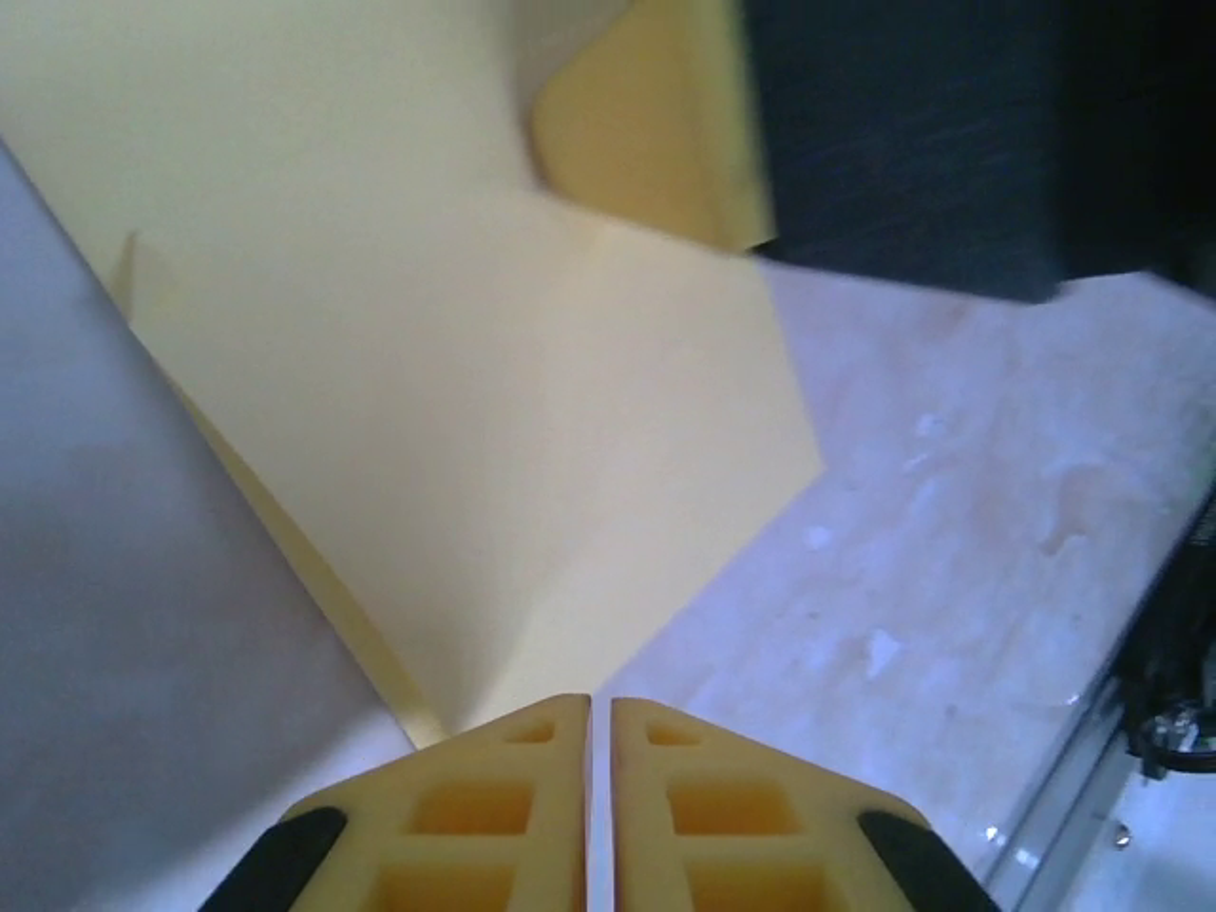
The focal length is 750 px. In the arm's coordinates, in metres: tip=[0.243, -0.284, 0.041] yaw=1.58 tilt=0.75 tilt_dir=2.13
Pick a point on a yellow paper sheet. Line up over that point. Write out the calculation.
Yellow paper sheet: at (517, 403)
Spot straight below the gripper: (487, 670)
Gap right in the picture ≈ 0.004 m
Gap up in the picture ≈ 0.042 m
Picture right, in the arm's axes = (cos(yaw), sin(yaw)) = (cos(1.58), sin(1.58)) = (-0.009, 1.000)
Picture up, in the arm's axes = (-sin(yaw), cos(yaw)) = (-1.000, -0.009)
Move = gap right × picture right + gap up × picture up = 0.004 × (-0.009, 1.000) + 0.042 × (-1.000, -0.009) = (-0.042, 0.004) m
Goal = tip + move = (0.243, -0.284) + (-0.042, 0.004) = (0.201, -0.280) m
Distance to move = √((-0.042)² + 0.004²) = 0.042 m
Lined up to begin with (within 0.02 m)? 0.042 ≥ 0.02, so no
